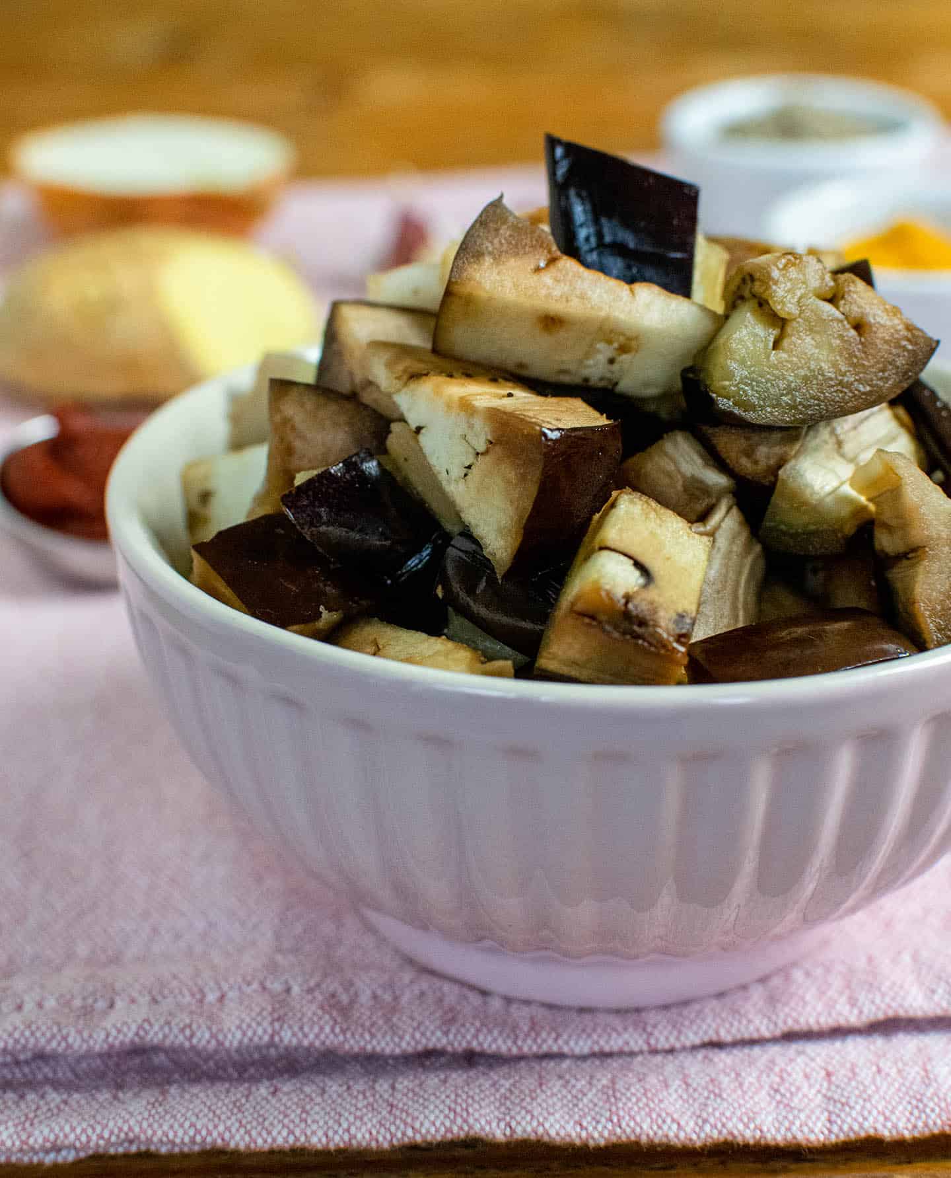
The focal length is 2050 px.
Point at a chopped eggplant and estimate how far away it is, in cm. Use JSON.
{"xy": [563, 314], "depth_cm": 28.7}
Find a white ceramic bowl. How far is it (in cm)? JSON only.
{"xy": [786, 162], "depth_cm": 62.2}
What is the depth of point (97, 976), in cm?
31.0
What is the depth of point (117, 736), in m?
0.37
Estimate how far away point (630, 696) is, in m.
0.25
